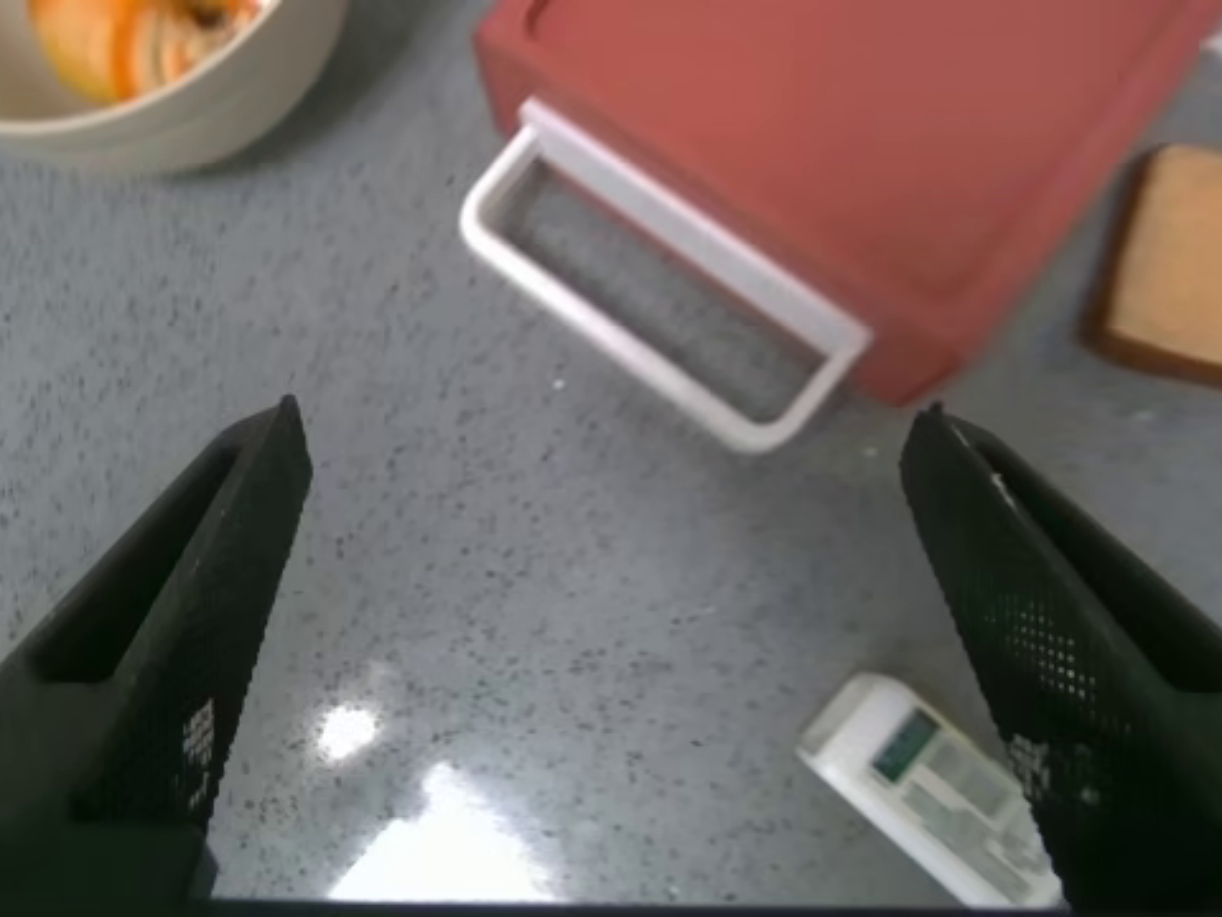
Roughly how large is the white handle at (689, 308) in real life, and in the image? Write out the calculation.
Real size ~ 14.8 cm
Edge pixels: (492, 165), (820, 403)
Apparent size = sqrt((820 - 492)**2 + (403 - 165)**2) = 405 px
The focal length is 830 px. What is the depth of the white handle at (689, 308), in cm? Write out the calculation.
Depth = focal length * real size / apparent size = 830 * 14.8 / 405 = 30.3 cm
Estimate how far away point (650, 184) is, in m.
0.287
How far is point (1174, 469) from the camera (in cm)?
31.0
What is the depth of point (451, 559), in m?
0.332
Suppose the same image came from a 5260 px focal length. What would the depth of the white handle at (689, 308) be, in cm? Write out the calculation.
Depth = focal length * real size / apparent size = 5260 * 14.8 / 405 = 192.2 cm
